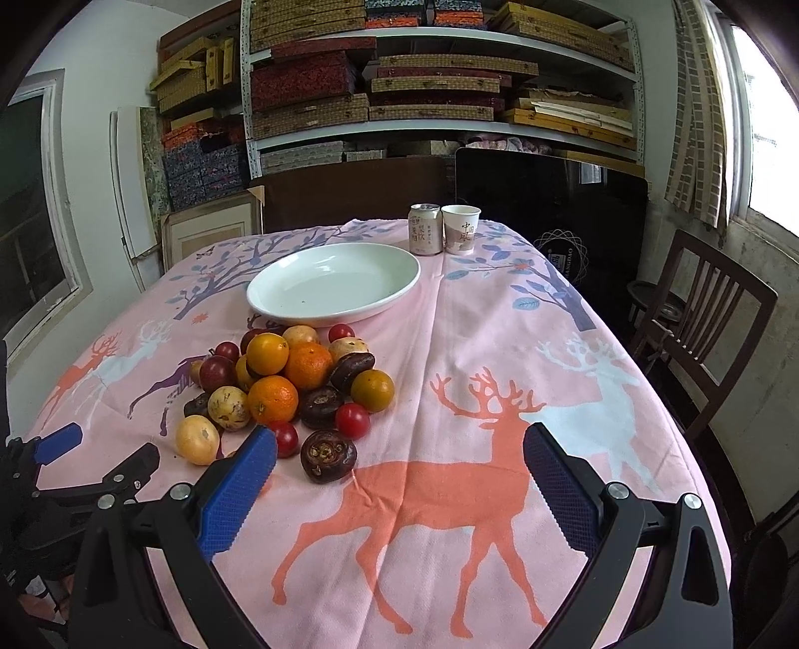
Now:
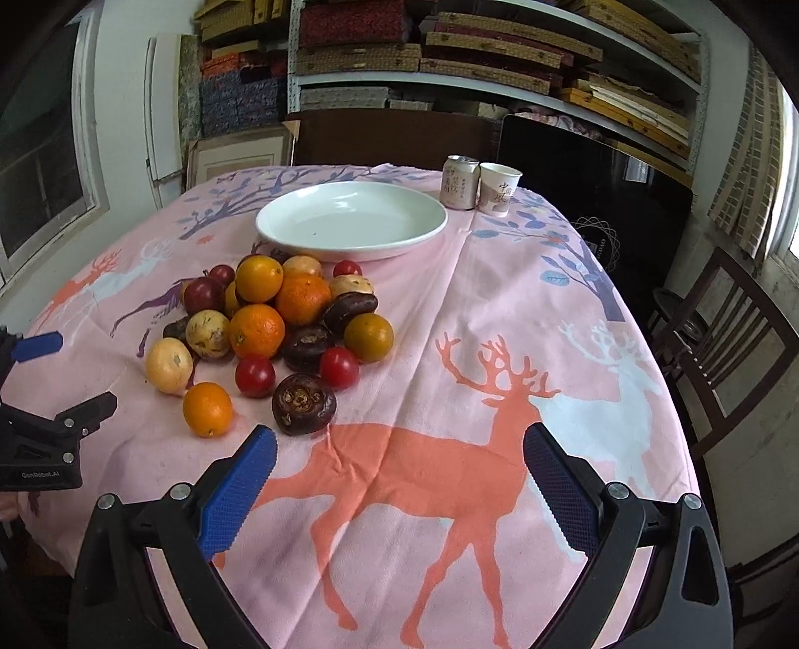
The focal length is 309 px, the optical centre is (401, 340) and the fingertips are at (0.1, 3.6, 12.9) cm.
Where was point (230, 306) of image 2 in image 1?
[243, 380]
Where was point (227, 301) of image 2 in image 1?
[239, 375]
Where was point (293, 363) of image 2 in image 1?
[311, 423]
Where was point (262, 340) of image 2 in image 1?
[281, 407]
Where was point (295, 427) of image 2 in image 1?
[325, 476]
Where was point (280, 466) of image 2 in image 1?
[319, 510]
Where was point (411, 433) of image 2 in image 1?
[424, 464]
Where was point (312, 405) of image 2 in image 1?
[337, 455]
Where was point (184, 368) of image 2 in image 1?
[213, 440]
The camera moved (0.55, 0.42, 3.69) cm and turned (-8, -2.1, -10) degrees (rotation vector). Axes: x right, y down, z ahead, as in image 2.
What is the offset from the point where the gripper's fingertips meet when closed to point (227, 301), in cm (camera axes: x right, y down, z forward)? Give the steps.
In image 1: (239, 375)
Lens distortion: too large to triangulate
Depth ≈ 24.4 cm
Right of the camera ≈ -15.6 cm
Down from the camera ≈ -3.6 cm
From the fingertips = (right, down, depth) - fingertips = (-15.6, -3.6, 24.4) - (0.1, 3.6, 12.9) = (-15.7, -7.2, 11.5) cm
Between the fingers? no
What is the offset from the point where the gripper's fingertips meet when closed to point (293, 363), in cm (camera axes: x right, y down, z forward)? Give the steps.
In image 1: (311, 423)
Lens distortion: too large to triangulate
Depth ≈ 21.9 cm
Right of the camera ≈ -8.0 cm
Down from the camera ≈ 1.7 cm
From the fingertips = (right, down, depth) - fingertips = (-8.0, 1.7, 21.9) - (0.1, 3.6, 12.9) = (-8.1, -1.9, 9.0) cm
Between the fingers? no
